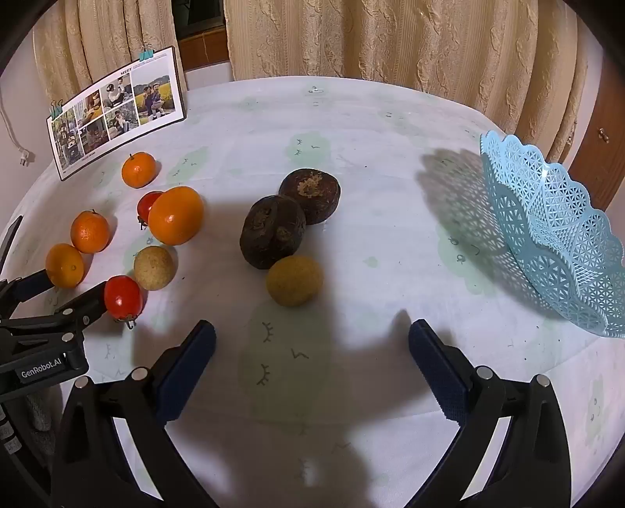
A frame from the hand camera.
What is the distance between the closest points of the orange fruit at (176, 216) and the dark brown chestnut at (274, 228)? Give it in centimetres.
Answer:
3.7
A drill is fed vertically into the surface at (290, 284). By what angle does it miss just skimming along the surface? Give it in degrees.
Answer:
60
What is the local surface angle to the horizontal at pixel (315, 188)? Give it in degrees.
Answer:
15
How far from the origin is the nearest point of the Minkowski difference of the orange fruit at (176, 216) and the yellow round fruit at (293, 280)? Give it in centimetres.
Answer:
6.5
